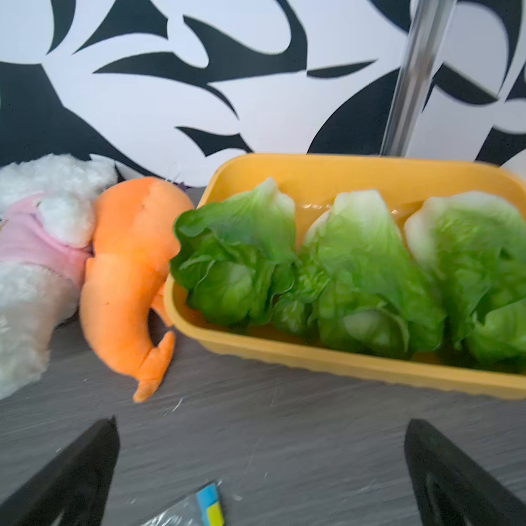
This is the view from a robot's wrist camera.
Query: lateral offset of the yellow tray near x=312, y=178 from the gripper fingers in millimeters?
Result: right by 52
Query: Work out how much the end effector should move sideways and vertically to point at the orange plush near x=140, y=207. I need it in millimeters.
Result: left by 135 / up by 3
Query: For alignment with the bagged cabbage near x=520, y=289, is a left correction of the hand required?
Result: No
Query: I'd like the distance from the camera to the yellow tray near x=312, y=178. I need it in millimeters.
Result: 374
Query: Moving forward 500 mm along where it's aimed, does the hand stay short of the orange plush near x=140, y=207?
Result: No
Query: Along the gripper's axis, how far is the bagged cabbage near x=520, y=289 ahead of the jaws in millimeters?
Result: 118
